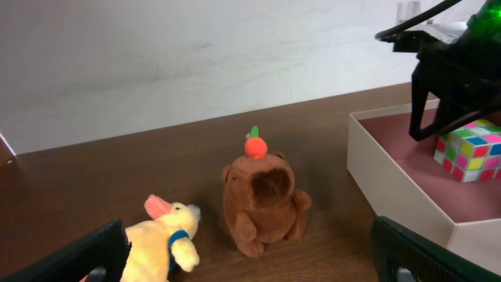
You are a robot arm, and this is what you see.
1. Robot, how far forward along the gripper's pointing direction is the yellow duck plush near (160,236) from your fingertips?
4.8 in.
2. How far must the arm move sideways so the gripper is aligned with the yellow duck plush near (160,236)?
3.6 in to the left.
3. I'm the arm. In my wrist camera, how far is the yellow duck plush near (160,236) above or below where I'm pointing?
5.1 in down.
